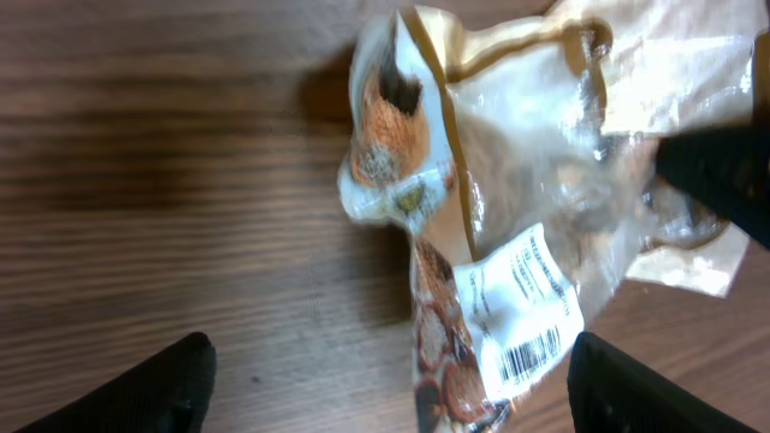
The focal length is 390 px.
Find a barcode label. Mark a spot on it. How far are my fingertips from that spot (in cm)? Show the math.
Where the fingertips would meet: at (383, 356), depth ~ 9.5 cm
Barcode label: at (525, 359), depth ~ 8.7 cm
Ahead = object depth - fingertip depth = 8.7 - 9.5 = -0.8 cm
Right of the fingertips ~ 3.2 cm
Down from the fingertips ~ -0.2 cm
Distance = sqrt(ahead**2 + right**2 + down**2) = sqrt((-0.8)**2 + 3.2**2 + (-0.2)**2) = 3.3 cm
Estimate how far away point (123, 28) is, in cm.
11.1
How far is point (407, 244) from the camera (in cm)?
15.4
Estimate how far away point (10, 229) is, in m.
0.116
